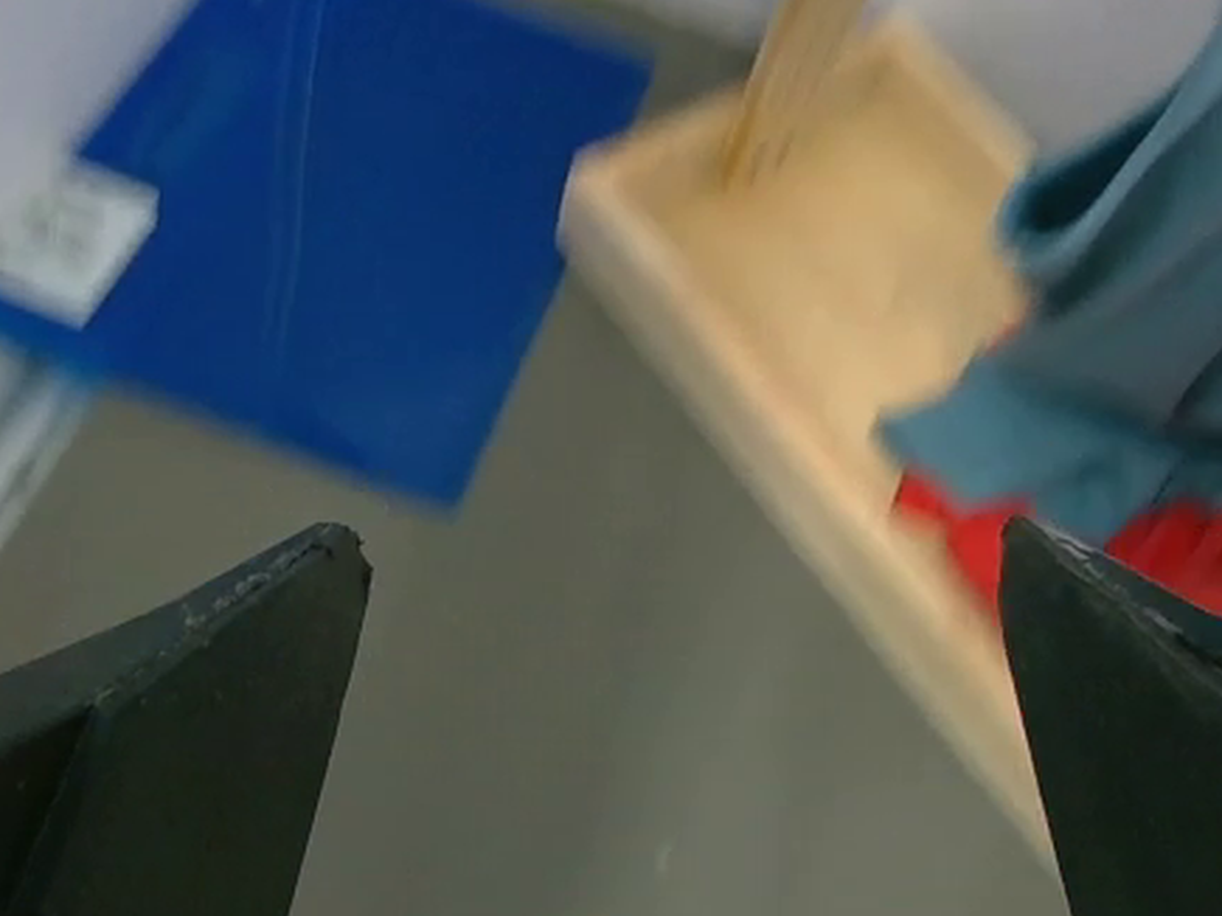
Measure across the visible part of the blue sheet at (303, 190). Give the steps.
True span ≈ 24.9 cm
Endpoints: (115, 106), (548, 300)
Span in the image = sqrt((548 - 115)^2 + (300 - 106)^2) = 474 px
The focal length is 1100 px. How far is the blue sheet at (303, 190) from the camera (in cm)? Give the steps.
Depth = focal length * true span / span in the image = 1100 * 24.9 / 474 = 57.8 cm
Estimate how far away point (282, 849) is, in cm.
11.9
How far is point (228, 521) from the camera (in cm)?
49.5
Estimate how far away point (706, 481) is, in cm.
54.7
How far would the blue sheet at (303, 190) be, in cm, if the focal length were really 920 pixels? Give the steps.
Depth = focal length * true span / span in the image = 920 * 24.9 / 474 = 48.3 cm
